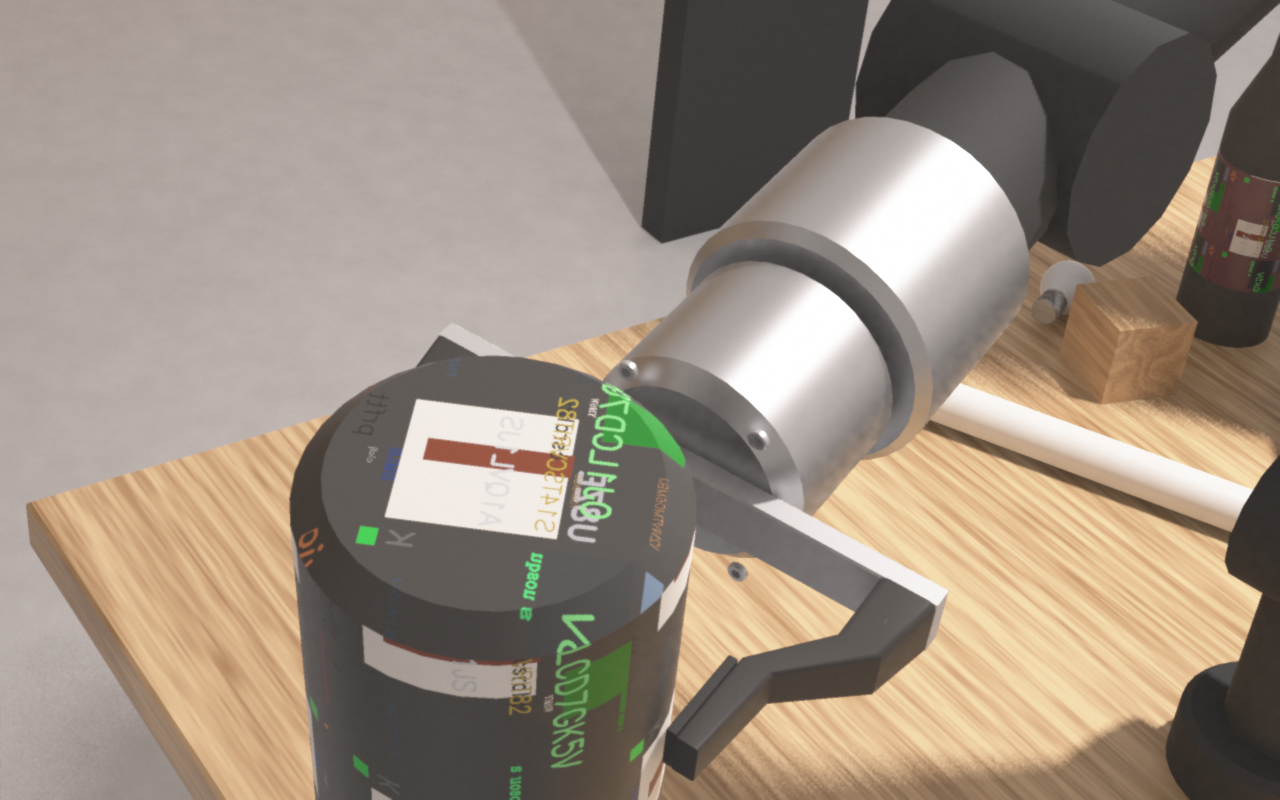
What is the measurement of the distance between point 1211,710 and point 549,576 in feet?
2.043

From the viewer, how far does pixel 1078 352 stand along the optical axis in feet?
3.843

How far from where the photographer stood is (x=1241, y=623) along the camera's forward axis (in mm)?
1003

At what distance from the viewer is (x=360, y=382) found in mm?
2607

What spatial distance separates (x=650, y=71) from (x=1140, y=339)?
94.16 inches

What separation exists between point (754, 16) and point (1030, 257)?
1.608 m

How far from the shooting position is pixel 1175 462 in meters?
1.071

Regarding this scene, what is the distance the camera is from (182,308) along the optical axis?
8.899 ft

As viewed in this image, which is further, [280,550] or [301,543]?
[280,550]

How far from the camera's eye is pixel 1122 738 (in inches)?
36.47

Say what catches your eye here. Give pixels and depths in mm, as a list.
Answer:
- bulb (1059,290): 1208 mm

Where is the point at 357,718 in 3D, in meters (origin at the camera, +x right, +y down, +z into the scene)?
(-0.052, 0.058, 0.366)

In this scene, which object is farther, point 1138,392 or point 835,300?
point 1138,392

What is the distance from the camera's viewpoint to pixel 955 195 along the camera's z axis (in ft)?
1.561

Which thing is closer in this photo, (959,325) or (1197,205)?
(959,325)

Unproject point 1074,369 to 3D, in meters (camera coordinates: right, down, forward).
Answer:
(0.257, -0.018, 1.178)

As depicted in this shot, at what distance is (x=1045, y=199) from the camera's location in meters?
0.515

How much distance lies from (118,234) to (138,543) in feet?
6.453
